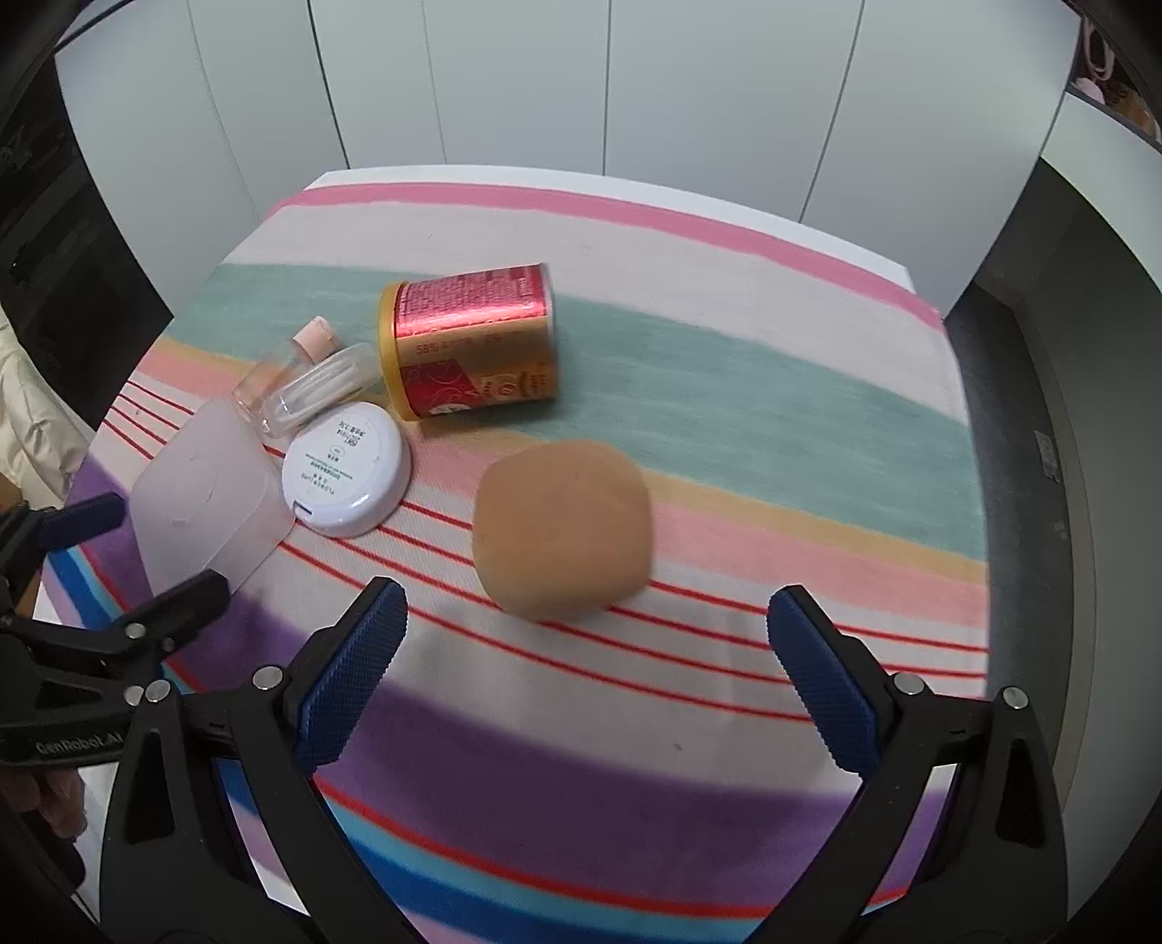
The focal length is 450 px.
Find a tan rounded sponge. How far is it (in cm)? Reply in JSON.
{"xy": [563, 522], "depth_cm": 14.7}
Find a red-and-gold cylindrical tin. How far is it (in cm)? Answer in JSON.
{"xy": [462, 342], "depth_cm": 14.4}
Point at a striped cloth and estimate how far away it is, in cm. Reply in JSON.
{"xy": [627, 772], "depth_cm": 11.9}
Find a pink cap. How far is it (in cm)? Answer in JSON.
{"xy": [317, 335], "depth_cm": 18.4}
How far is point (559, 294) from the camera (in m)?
0.222
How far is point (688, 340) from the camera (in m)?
0.207
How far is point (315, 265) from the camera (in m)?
0.246
